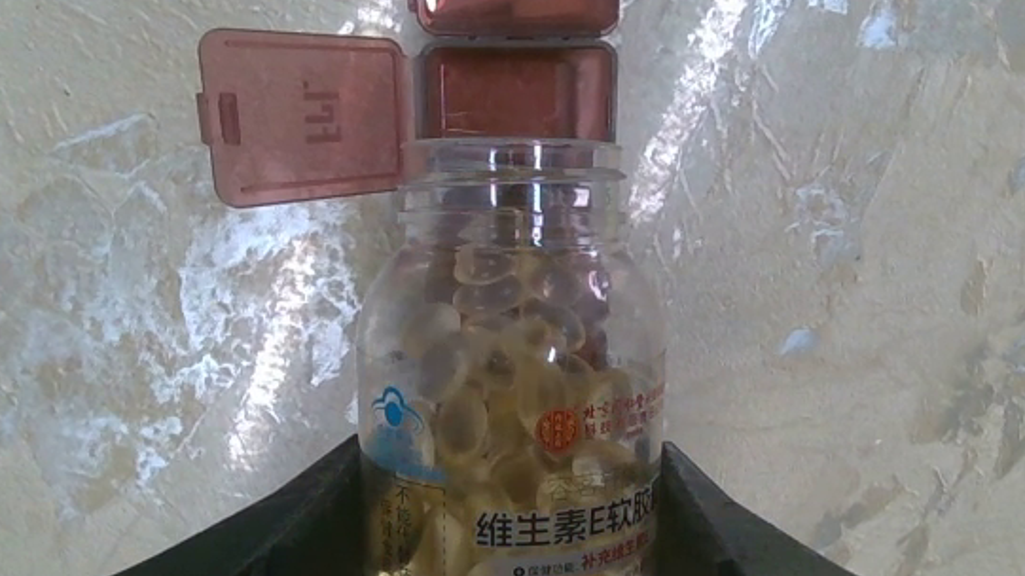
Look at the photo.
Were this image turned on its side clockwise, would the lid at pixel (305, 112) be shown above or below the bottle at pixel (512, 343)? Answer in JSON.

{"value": "above"}

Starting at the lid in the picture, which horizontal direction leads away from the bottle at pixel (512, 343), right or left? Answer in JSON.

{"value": "left"}

